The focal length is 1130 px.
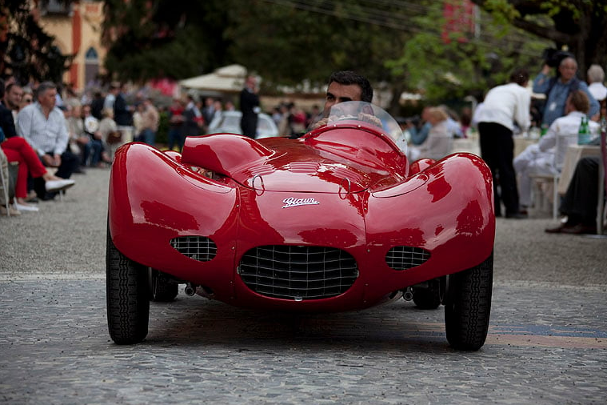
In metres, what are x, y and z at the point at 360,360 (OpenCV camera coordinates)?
(0.27, 0.74, 5.31)

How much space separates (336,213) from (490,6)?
1188 centimetres

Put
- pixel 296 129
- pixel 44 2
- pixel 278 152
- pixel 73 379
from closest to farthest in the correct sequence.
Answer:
pixel 73 379 < pixel 278 152 < pixel 44 2 < pixel 296 129

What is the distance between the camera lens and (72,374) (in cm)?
475

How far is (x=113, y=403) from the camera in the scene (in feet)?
14.0

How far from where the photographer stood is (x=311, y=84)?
5020cm

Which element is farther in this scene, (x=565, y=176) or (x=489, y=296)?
(x=565, y=176)

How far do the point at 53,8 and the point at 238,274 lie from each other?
65820mm

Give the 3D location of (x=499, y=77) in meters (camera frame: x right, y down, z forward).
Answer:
(7.26, -4.64, 41.85)

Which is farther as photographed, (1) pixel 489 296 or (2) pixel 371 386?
(1) pixel 489 296

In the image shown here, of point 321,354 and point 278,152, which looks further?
point 278,152

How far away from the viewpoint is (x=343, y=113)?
7.39 metres

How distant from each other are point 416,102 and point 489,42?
39.6 ft

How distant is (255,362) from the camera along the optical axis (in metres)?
5.14

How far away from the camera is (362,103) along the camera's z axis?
7.49m

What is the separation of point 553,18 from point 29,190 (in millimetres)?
8568

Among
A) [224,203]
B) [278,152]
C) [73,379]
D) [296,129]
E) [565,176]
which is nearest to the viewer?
[73,379]

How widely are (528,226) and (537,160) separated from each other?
1.84m

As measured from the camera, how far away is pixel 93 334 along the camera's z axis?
5864mm

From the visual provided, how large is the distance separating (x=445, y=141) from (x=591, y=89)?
3367mm

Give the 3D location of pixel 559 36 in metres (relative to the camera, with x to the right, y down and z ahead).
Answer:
(4.04, -2.62, 17.83)

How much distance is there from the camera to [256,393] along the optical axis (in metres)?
4.50

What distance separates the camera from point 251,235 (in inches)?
210
